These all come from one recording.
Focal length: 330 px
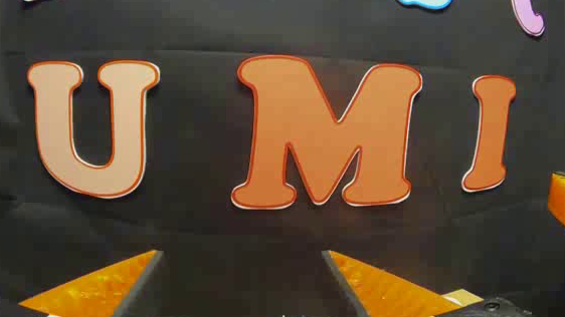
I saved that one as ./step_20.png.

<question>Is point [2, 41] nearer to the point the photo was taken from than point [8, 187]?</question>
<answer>yep</answer>
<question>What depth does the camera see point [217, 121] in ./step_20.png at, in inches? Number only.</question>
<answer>22.4</answer>
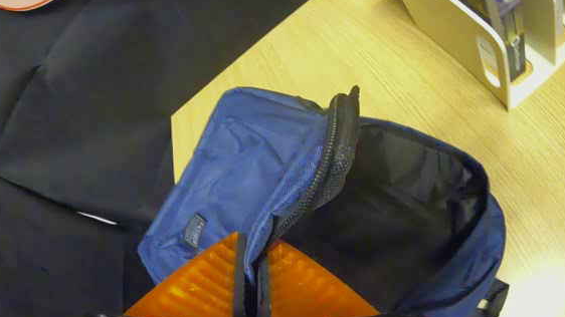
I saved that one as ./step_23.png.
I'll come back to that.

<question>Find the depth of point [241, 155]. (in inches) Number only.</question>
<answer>15.9</answer>
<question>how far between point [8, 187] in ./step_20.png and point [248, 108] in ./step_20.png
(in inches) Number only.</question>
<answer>23.7</answer>
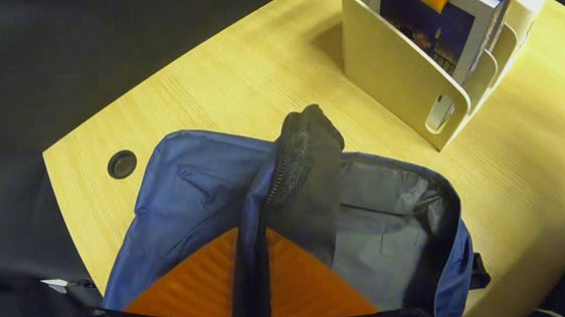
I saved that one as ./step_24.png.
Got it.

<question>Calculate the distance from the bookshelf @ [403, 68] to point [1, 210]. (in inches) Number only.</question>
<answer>28.3</answer>
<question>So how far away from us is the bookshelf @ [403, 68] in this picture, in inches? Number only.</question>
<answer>14.6</answer>
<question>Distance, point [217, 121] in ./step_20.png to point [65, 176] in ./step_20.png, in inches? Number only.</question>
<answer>14.1</answer>
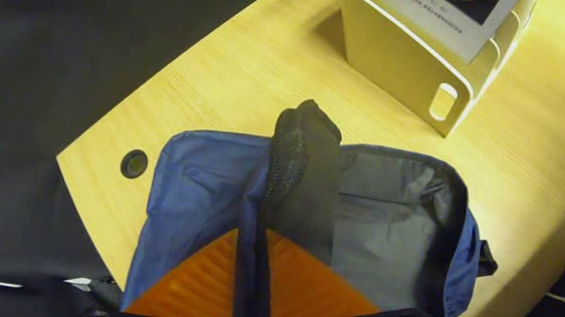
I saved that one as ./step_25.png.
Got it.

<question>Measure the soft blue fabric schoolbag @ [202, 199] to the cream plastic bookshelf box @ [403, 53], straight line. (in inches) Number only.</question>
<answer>12.3</answer>
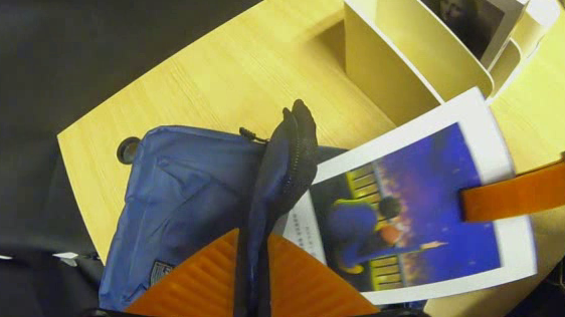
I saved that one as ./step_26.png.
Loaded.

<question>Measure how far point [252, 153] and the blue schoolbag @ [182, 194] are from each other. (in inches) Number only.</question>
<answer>4.1</answer>
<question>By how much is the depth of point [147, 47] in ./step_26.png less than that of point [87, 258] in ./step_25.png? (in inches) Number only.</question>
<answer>4.7</answer>
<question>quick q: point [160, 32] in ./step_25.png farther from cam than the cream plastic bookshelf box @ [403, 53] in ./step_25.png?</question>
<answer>yep</answer>
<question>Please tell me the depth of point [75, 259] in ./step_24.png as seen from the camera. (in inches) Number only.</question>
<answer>23.2</answer>
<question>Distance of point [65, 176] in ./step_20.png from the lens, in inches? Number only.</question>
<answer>22.1</answer>
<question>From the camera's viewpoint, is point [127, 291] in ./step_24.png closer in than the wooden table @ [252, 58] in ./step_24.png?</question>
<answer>yep</answer>
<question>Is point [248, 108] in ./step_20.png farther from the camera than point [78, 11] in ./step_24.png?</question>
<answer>yep</answer>
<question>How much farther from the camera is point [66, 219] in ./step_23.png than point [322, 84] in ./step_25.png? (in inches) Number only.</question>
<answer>4.6</answer>
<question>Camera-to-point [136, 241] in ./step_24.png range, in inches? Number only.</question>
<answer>12.5</answer>
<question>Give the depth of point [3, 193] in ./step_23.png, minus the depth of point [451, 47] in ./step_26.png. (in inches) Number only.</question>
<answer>6.2</answer>
